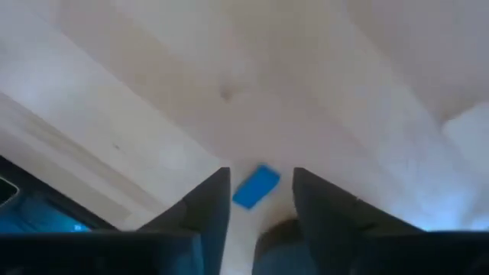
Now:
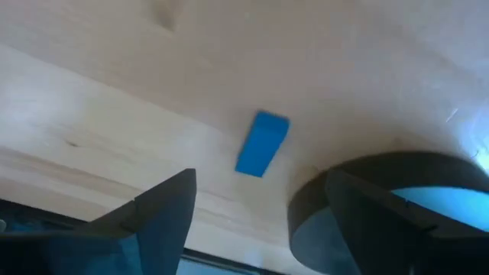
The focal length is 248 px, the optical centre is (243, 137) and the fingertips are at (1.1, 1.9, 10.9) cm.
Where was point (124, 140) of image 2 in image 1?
[158, 155]
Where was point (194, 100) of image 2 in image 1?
[221, 143]
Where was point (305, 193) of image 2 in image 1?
[276, 230]
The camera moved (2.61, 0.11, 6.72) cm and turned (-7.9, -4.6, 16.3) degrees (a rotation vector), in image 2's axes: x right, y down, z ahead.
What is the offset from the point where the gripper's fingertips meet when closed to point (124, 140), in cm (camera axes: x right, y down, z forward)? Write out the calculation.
In image 1: (158, 155)
Lens distortion: small
Corrected for the turn = (158, 155) rotated by (7.9, 4.6, -16.3) degrees = (183, 141)
Shift in x = 183 - 124 = 59 px
Pixels from centre = 183 - 243 = -60 px
Depth = (focal length * move right - pixels from centre * move ahead) / shift = (248 * 2.61 - (-60) * 6.72) / 59 = (647.28 - (-403.2)) / 59 = 1050.48 / 59 = 17.8 cm
Right of the camera = (x - centre x) * depth / focal length = (124 - 243) * 17.8 / 248 = -8.5 cm
Down from the camera = (y - centre y) * depth / focal length = (140 - 137) * 17.8 / 248 = 0.2 cm
Offset = (right, down, depth) - fingertips = (-8.5, 0.2, 17.8) - (1.1, 1.9, 10.9) = (-9.6, -1.7, 6.9) cm
Between the fingers? no
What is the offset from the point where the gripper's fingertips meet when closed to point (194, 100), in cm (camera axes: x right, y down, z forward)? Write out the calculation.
In image 1: (221, 143)
Lens distortion: small
Corrected for the turn = (221, 143) rotated by (7.9, 4.6, -16.3) degrees = (238, 112)
Shift in x = 238 - 194 = 44 px
Pixels from centre = 238 - 243 = -5 px
Depth = (focal length * move right - pixels from centre * move ahead) / shift = (248 * 2.61 - (-5) * 6.72) / 44 = (647.28 - (-33.6)) / 44 = 680.88 / 44 = 15.5 cm
Right of the camera = (x - centre x) * depth / focal length = (194 - 243) * 15.5 / 248 = -3.1 cm
Down from the camera = (y - centre y) * depth / focal length = (100 - 137) * 15.5 / 248 = -2.3 cm
Offset = (right, down, depth) - fingertips = (-3.1, -2.3, 15.5) - (1.1, 1.9, 10.9) = (-4.2, -4.2, 4.6) cm
Between the fingers? no
